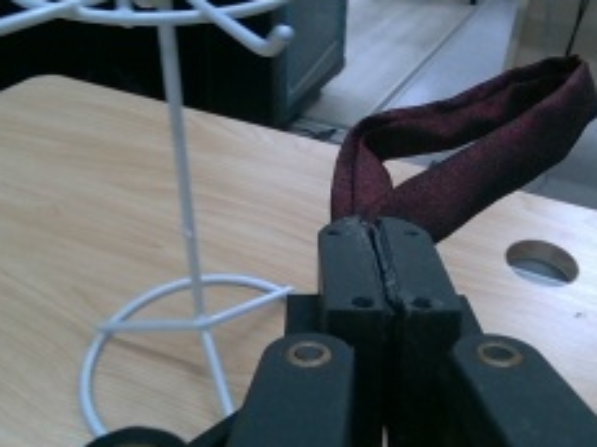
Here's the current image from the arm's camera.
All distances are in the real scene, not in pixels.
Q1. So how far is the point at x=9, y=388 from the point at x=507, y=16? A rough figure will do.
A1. 307 cm

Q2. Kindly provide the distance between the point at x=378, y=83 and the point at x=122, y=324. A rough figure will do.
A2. 203 cm

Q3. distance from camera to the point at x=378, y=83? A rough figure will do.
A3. 221 cm

